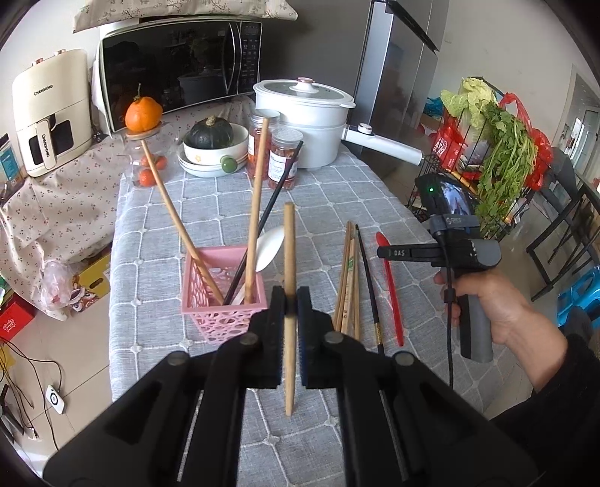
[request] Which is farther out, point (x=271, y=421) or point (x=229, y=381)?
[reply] Point (x=271, y=421).
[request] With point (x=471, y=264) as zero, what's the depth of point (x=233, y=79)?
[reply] ~38.2 cm.
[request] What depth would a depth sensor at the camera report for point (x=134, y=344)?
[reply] ~22.6 cm.
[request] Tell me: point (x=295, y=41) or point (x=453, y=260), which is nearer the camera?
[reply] Point (x=453, y=260).
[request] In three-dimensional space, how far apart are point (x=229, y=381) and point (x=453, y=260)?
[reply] ~21.4 cm.
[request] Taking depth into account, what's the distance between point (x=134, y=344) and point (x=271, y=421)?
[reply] ~19.6 cm.
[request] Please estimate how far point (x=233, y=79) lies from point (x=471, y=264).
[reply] ~69.0 cm.
